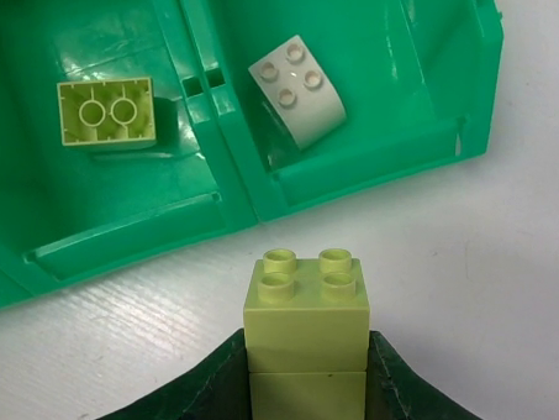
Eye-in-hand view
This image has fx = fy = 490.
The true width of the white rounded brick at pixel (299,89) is 3 centimeters.
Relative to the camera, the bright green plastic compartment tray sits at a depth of 24 centimeters.
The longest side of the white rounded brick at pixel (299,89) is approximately 5 centimeters.
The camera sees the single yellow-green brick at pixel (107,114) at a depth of 25 centimeters.
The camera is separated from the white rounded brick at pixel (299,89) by 25 centimeters.
